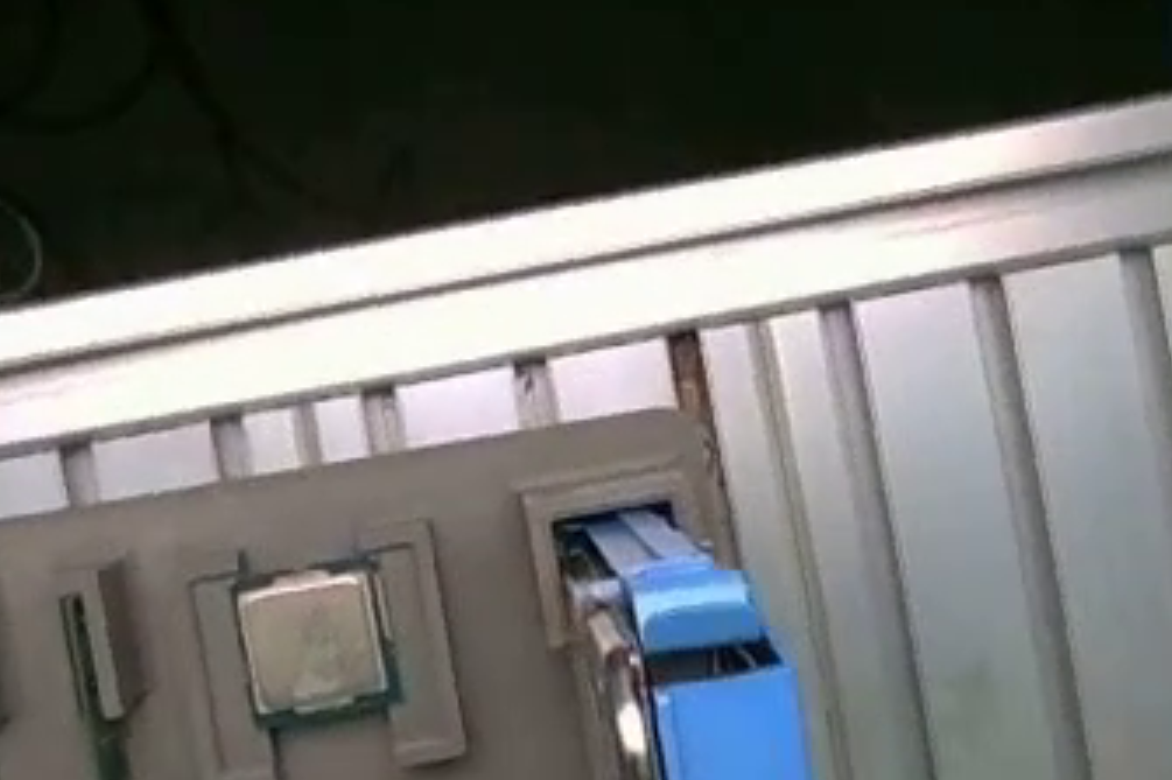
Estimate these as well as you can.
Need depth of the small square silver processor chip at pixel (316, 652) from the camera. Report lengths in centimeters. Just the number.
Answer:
33.6
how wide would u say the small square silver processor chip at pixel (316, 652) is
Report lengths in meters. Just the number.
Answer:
0.032
